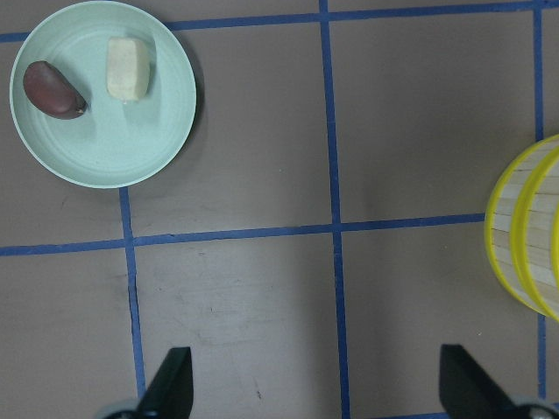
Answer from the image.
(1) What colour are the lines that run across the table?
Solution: The lines are blue.
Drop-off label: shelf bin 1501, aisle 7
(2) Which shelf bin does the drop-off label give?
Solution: Shelf bin 1501
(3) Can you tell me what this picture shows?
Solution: It shows a grey-brown surface marked with a blue grid, with a pale plate holding a dark reddish-brown item and a small cream-coloured block at the upper left, part of a round yellow-rimmed object at the right, and dark gripper tips along the bottom edge.
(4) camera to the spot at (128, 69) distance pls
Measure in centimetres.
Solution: roughly 43.1 cm
